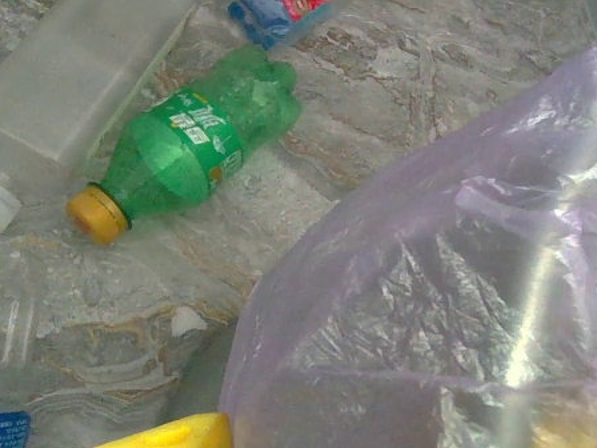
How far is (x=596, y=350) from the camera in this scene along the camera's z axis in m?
0.058

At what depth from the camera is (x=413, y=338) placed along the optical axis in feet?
0.207

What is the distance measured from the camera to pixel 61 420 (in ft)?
0.929

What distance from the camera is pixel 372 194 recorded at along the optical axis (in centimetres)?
9.0

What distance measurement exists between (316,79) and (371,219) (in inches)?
14.15

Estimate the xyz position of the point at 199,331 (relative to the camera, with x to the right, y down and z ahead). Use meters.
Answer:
(-0.061, 0.067, 0.328)

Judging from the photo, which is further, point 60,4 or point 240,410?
point 60,4

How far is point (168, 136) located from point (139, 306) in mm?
103

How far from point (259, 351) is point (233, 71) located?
0.266 meters

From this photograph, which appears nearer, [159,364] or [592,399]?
[592,399]

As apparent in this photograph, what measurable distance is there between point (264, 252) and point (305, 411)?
0.296 m

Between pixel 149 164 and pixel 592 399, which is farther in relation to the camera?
pixel 149 164

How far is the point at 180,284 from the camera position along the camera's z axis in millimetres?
331

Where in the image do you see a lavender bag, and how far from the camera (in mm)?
[435,364], 60 mm

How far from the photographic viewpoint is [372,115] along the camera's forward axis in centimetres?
43.9

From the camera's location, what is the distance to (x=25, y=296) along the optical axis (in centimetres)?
29.2

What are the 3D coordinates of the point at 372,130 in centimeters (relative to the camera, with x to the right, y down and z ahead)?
(6.2, -7.8, 43.5)

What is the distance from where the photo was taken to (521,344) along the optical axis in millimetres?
58
